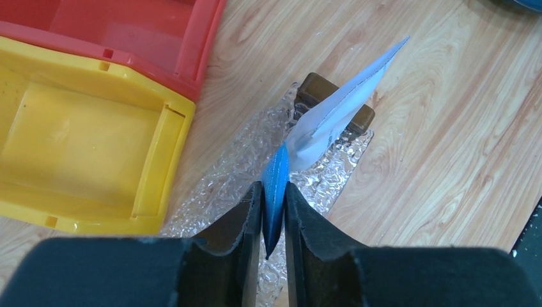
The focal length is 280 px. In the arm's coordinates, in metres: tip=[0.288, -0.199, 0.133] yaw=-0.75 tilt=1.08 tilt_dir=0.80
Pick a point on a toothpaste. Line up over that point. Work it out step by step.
Toothpaste: pixel (277, 168)
Where the gripper would land: (273, 188)
Offset right in the picture ≈ 0.001 m
Offset up in the picture ≈ 0.006 m
Picture right, in the arm's axes = (cos(yaw), sin(yaw)) = (cos(-0.75), sin(-0.75)) = (0.732, -0.682)
Picture up, in the arm's axes = (-sin(yaw), cos(yaw)) = (0.682, 0.732)
Move = offset right * picture right + offset up * picture up = 0.001 * (0.732, -0.682) + 0.006 * (0.682, 0.732) = (0.005, 0.004) m
Target = tip + move = (0.288, -0.199) + (0.005, 0.004) = (0.293, -0.195) m
Length of the move = sqrt(0.005^2 + 0.004^2) = 0.006 m
Already lined up (within 0.02 m)? 0.006 < 0.02, so yes
